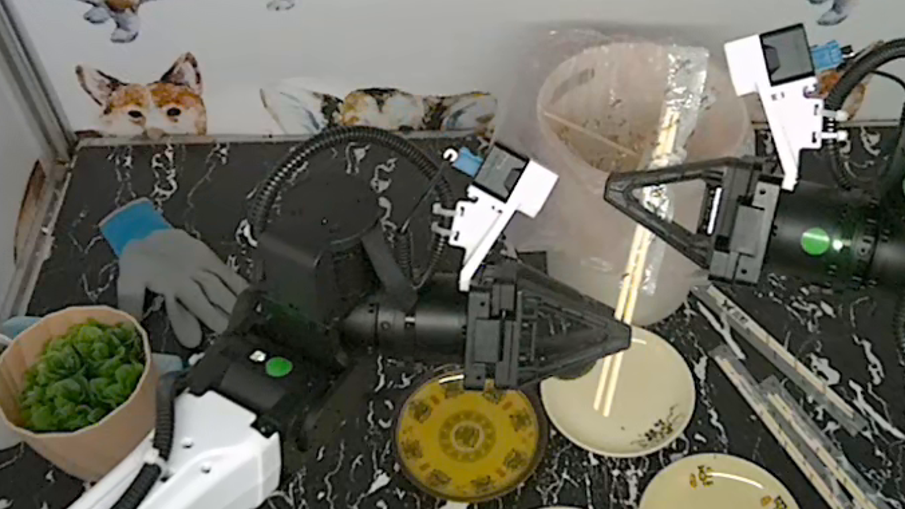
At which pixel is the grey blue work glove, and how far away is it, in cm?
(196, 289), 106.4 cm
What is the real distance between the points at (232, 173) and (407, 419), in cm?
41.2
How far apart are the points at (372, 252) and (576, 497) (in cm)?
47.6
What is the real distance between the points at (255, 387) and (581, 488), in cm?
46.3
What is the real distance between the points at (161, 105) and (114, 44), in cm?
10.8
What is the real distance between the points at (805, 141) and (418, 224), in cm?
63.9
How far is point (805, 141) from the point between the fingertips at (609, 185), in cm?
11.8
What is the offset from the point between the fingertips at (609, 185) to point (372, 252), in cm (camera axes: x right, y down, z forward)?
-13.9, 3.9, -5.9
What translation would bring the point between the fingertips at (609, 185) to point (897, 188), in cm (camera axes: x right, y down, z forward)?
13.9, 0.5, -9.6
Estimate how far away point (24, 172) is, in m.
1.22
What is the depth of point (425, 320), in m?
0.61
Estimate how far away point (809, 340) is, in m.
1.05
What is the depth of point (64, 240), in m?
1.15
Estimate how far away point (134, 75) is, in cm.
122.0
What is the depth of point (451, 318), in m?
0.61
